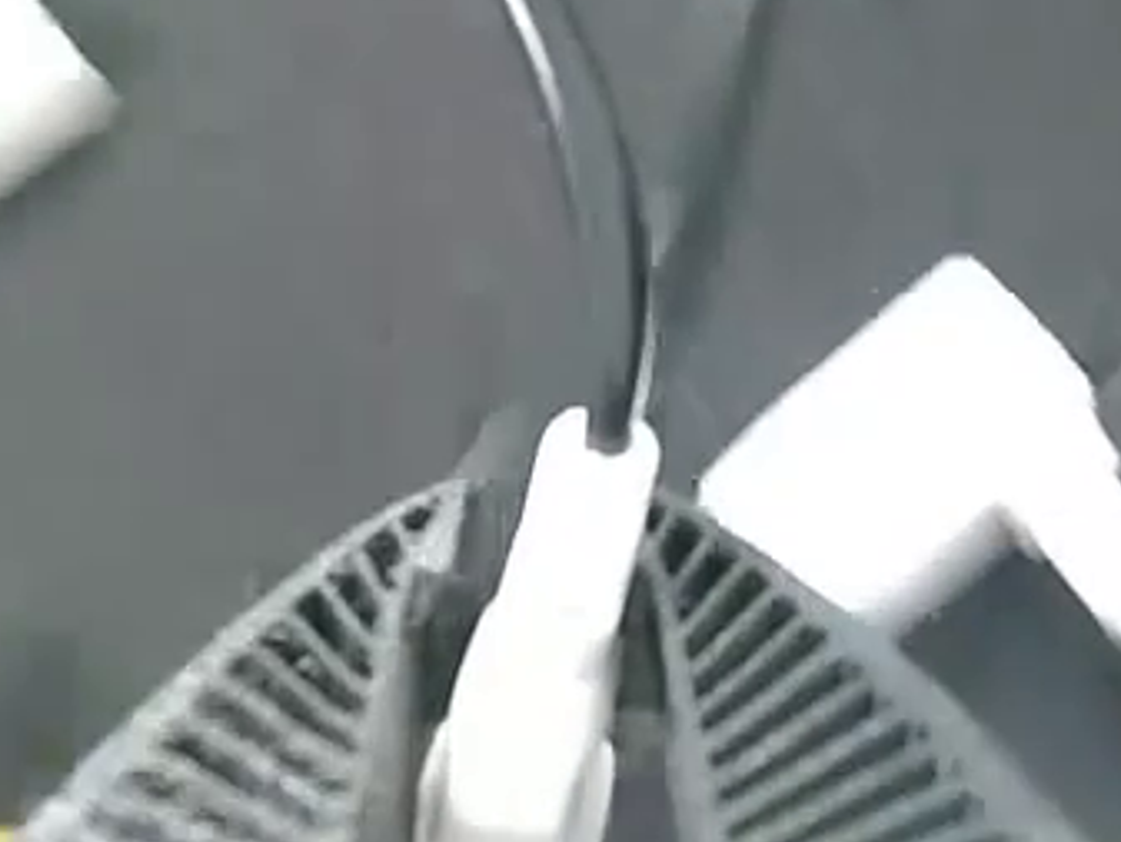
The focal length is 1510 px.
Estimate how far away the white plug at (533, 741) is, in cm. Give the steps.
True span: about 1.3 cm
Opposite edges: (444, 725), (615, 756)
Span in pixels = sqrt((615 - 444)^2 + (756 - 725)^2) = 174 px
Distance = focal length * true span / span in pixels = 1510 * 1.3 / 174 = 11.3 cm
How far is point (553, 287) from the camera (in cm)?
23.7
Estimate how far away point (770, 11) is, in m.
0.251
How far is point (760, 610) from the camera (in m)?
0.111
